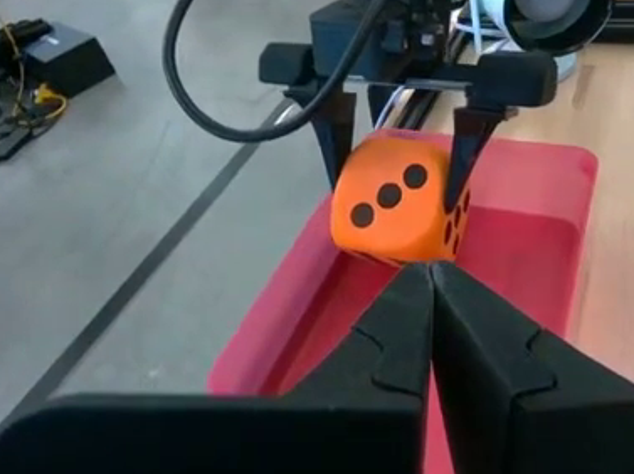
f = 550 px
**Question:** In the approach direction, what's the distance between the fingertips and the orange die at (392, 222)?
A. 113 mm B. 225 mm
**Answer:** B

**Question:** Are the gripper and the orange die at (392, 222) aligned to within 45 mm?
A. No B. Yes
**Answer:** A

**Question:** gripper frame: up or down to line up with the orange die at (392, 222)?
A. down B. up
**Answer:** A

